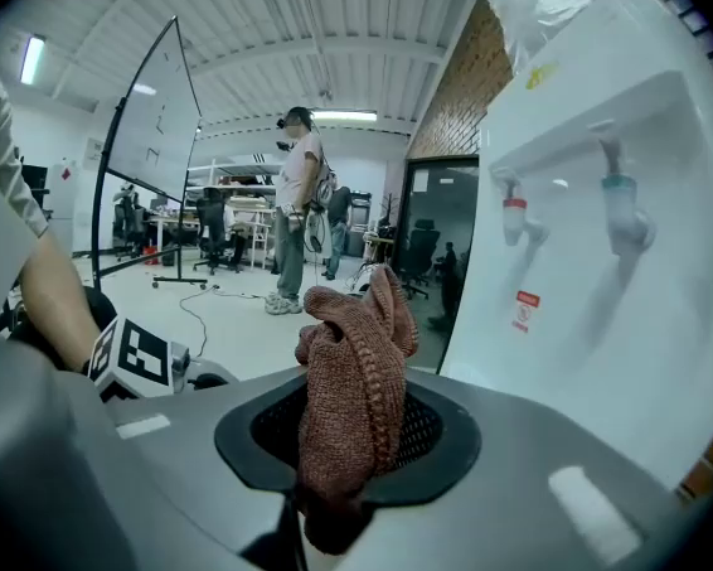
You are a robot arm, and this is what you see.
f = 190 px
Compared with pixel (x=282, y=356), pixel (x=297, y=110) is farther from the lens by twenty-one centimetres.
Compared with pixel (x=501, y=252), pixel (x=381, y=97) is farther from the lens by one hundred eighty-seven centimetres.
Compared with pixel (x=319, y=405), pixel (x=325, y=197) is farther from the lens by one hundred thirty-one centimetres.
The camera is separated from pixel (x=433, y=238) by seventy-eight centimetres.
